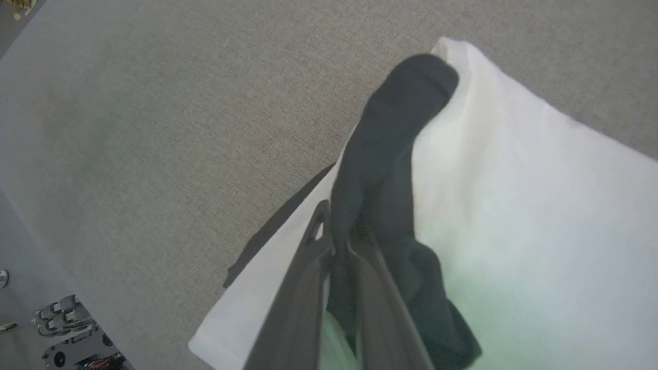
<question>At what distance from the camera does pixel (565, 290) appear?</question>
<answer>12.8 cm</answer>
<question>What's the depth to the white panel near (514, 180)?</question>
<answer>13.7 cm</answer>
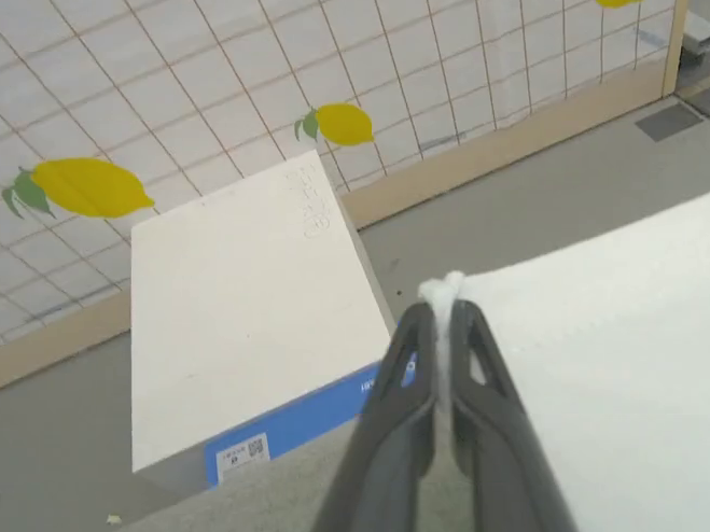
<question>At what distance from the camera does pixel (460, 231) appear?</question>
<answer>66.4 cm</answer>
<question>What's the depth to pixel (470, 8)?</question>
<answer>53.5 cm</answer>
